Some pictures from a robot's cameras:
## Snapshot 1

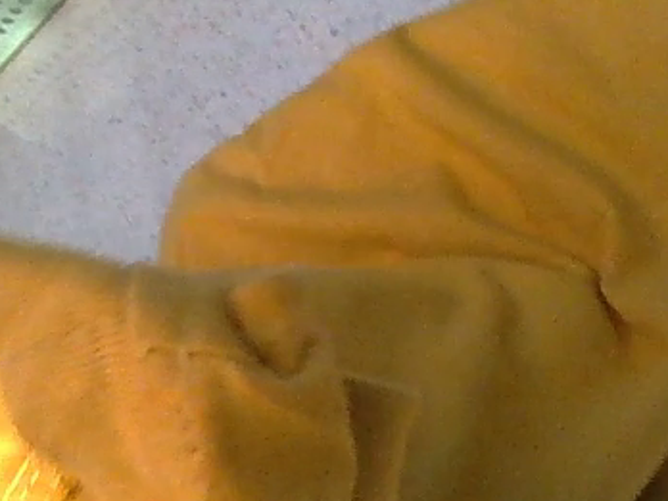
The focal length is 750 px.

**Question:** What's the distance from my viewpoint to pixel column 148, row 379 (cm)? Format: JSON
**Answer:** {"result_cm": 8.4}

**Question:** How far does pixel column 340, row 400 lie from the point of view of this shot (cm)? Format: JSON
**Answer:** {"result_cm": 8.3}

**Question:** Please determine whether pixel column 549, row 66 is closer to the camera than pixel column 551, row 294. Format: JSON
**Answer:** {"result": false}

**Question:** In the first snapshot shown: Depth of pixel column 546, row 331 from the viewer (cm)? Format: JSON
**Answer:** {"result_cm": 17.6}

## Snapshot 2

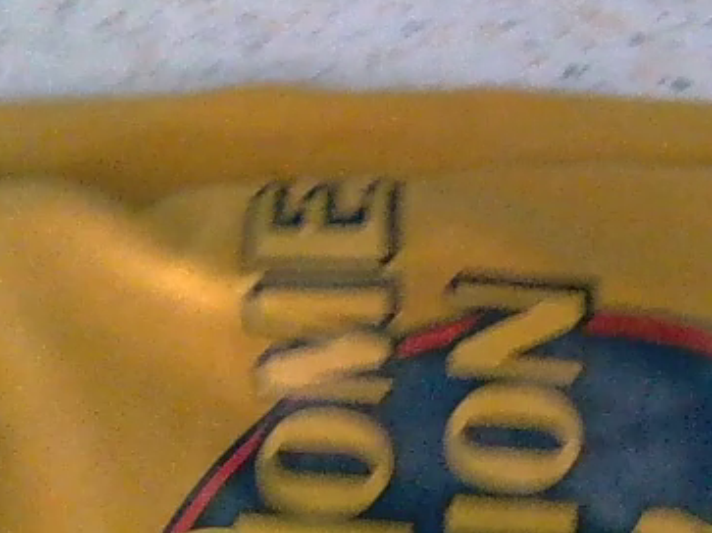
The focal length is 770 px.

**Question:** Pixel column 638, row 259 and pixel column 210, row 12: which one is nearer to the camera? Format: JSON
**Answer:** {"result": "pixel column 638, row 259"}

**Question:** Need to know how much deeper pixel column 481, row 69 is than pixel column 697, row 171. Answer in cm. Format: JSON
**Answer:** {"result_cm": 2.6}

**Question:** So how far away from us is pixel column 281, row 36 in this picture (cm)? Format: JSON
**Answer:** {"result_cm": 15.8}

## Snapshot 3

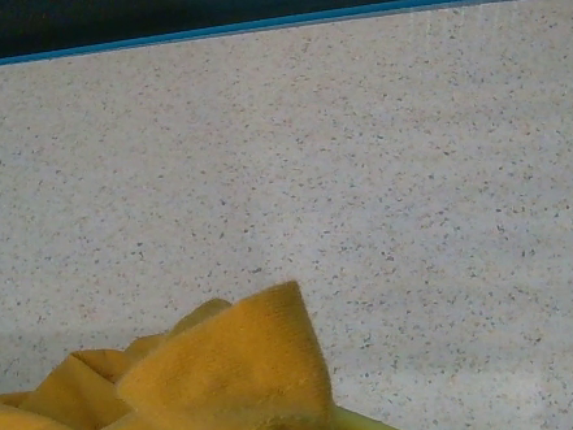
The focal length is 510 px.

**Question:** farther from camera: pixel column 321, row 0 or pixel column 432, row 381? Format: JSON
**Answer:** {"result": "pixel column 321, row 0"}

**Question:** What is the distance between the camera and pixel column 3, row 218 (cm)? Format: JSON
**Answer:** {"result_cm": 47.6}

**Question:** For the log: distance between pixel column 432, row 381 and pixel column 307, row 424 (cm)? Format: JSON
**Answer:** {"result_cm": 27.2}

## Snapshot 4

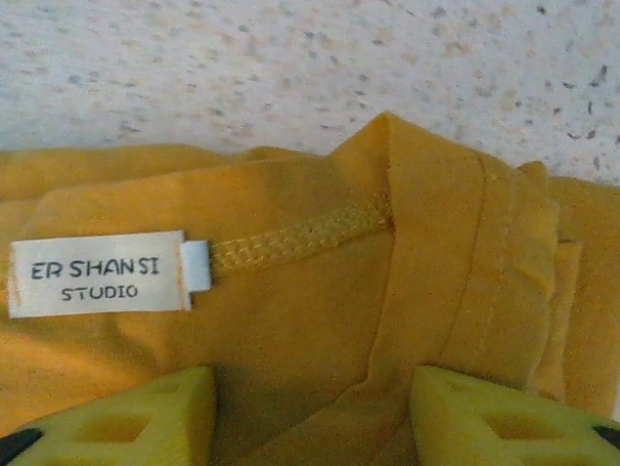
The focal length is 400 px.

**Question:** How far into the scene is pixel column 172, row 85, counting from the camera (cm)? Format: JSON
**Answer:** {"result_cm": 13.3}

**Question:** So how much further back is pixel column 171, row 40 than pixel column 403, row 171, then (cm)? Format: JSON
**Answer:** {"result_cm": 4.0}

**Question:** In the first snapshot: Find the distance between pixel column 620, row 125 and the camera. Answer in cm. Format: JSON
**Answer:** {"result_cm": 20.0}

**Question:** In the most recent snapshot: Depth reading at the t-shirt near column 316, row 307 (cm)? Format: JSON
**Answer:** {"result_cm": 9.1}

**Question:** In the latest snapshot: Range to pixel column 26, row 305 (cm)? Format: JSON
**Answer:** {"result_cm": 8.7}

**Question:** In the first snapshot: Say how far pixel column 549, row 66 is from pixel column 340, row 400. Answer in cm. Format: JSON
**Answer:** {"result_cm": 16.0}

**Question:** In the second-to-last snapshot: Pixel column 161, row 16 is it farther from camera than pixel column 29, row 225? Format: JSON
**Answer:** {"result": true}

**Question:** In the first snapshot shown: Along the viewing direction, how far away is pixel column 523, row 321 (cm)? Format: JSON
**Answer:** {"result_cm": 17.6}

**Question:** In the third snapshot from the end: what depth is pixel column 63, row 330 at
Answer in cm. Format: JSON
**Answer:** {"result_cm": 14.0}

